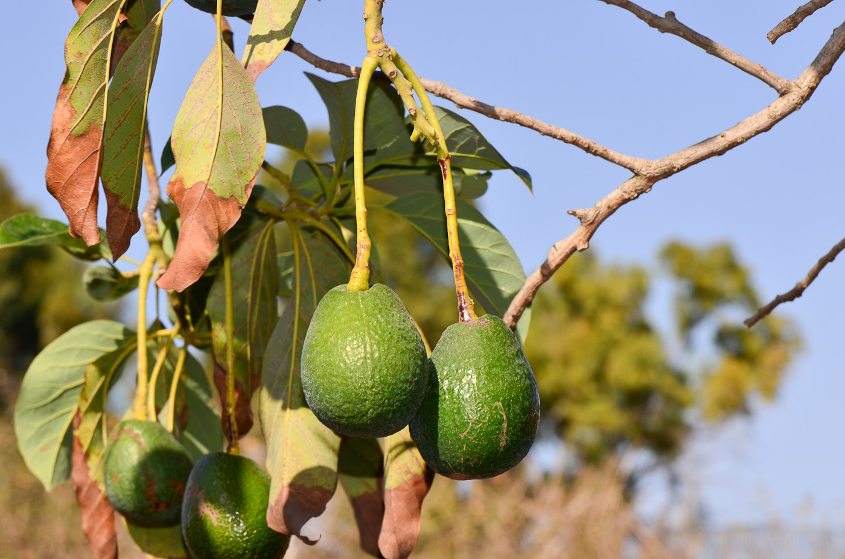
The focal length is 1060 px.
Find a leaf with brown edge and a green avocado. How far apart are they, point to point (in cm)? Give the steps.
Leaf with brown edge: at (287, 400), depth: about 78.6 cm
Green avocado: at (477, 403), depth: about 59.4 cm
Offset across the image: about 13.1 cm
Depth offset = 78.6 - 59.4 = 19.2 cm
Straight-line distance = sqrt(offset across the image^2 + depth offset^2) = sqrt(13.1^2 + 19.2^2) = 23.2 cm
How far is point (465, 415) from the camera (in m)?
0.59
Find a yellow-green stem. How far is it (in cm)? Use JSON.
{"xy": [358, 176], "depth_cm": 58.5}
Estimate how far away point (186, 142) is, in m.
0.64
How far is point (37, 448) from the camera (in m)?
1.01
